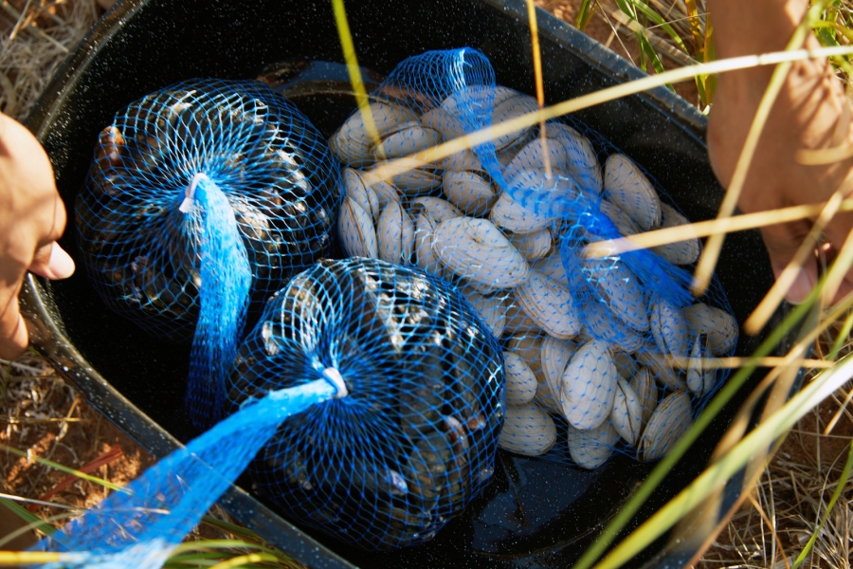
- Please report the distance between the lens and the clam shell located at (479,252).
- 491 mm
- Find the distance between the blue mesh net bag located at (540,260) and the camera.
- 520 mm
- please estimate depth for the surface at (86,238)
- 480 mm
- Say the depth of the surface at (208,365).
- 482 mm
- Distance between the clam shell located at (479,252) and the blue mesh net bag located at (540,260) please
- 46 mm
